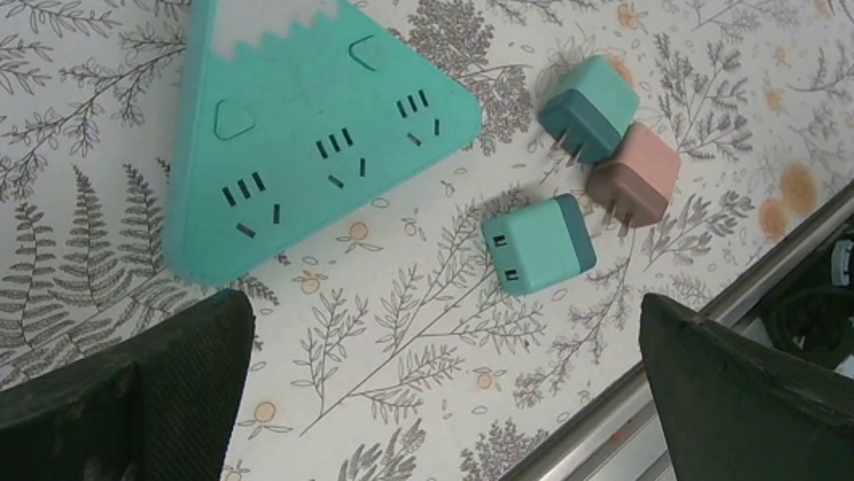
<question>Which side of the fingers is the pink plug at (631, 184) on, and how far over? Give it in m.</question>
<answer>0.102 metres right</answer>
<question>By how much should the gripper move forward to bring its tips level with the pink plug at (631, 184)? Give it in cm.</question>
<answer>15.6 centimetres</answer>
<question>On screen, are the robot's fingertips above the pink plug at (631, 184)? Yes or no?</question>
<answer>no</answer>
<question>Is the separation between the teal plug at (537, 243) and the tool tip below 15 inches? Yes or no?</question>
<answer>yes</answer>
